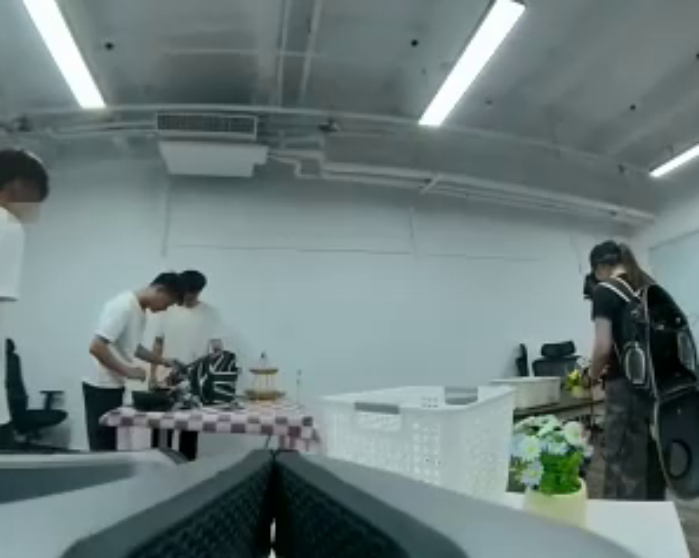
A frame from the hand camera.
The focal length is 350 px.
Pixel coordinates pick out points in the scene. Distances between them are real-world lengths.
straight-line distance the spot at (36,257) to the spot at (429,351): 13.4 feet
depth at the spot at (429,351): 11.9 feet
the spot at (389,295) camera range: 11.9 feet
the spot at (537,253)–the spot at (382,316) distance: 7.3 feet
